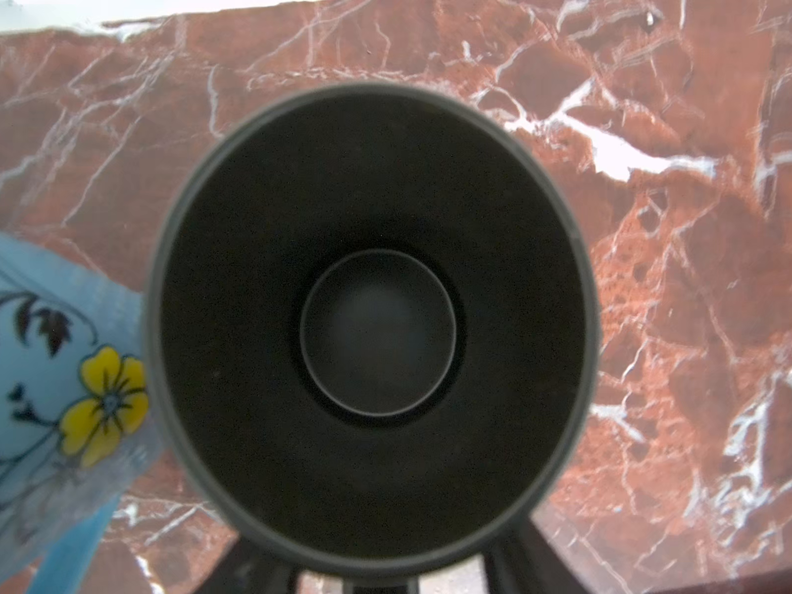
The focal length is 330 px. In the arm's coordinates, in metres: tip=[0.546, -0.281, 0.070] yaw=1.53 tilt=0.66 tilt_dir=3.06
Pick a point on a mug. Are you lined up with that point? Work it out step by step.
Mug: at (38, 436)
Spot straight below the gripper: (388, 488)
Error right in the image ≈ -0.065 m
Error up in the image ≈ 0.020 m
Image right, in the arm's axes = (cos(yaw), sin(yaw)) = (cos(1.53), sin(1.53)) = (0.041, 0.999)
Image up, in the arm's axes = (-sin(yaw), cos(yaw)) = (-0.999, 0.041)
Move = error right × image right + error up × image up = -0.065 × (0.041, 0.999) + 0.020 × (-0.999, 0.041) = (-0.023, -0.064) m
Goal = tip + move = (0.546, -0.281) + (-0.023, -0.064) = (0.523, -0.345) m
Length of the move = √((-0.023)² + (-0.064)²) = 0.068 m
Lined up (within 0.02 m)? 0.068 ≥ 0.02, so no
